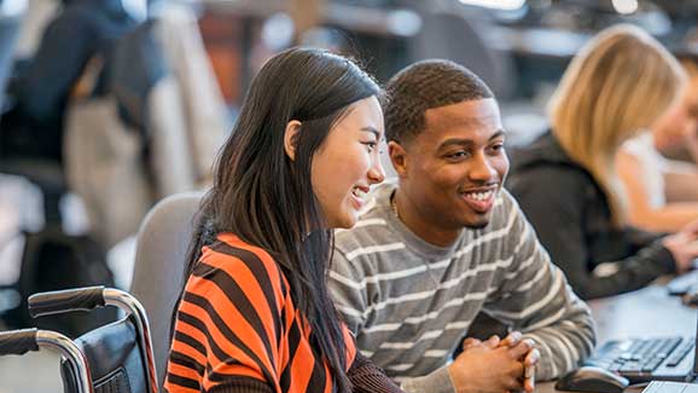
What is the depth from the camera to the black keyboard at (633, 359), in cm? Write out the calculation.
Opposite edges: (584, 364), (694, 359)
Actual size across the line of sight ~ 15.8 cm
Size in pixels = sqrt((694 - 584)**2 + (364 - 359)**2) = 110 px
Focal length ~ 2510 px
Distance = focal length * actual size / size in pixels = 2510 * 15.8 / 110 = 360.5 cm
